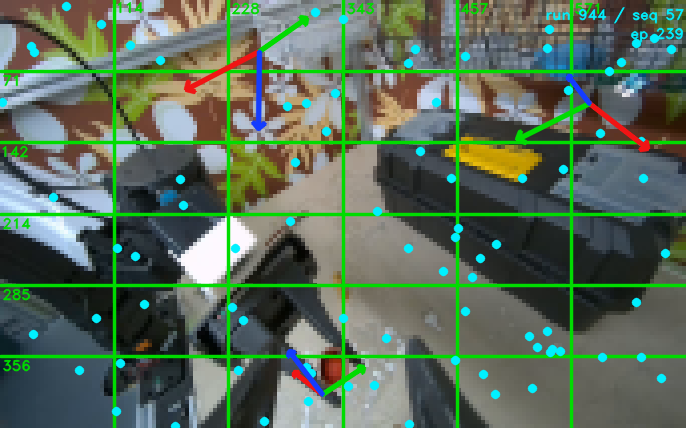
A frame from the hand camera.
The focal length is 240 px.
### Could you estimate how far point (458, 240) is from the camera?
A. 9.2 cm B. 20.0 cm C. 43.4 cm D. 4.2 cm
C

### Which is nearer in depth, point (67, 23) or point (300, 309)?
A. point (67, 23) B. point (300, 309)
B

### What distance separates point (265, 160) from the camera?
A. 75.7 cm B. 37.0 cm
A

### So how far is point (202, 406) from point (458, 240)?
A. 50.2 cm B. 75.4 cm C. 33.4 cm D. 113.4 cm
A

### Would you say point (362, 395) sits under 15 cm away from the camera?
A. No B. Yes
A

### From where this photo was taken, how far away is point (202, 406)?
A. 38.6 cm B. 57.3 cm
A

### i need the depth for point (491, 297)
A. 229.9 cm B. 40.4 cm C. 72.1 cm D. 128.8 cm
B

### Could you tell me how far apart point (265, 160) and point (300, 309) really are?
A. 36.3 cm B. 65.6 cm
B

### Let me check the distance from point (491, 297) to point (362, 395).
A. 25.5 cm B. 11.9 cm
A

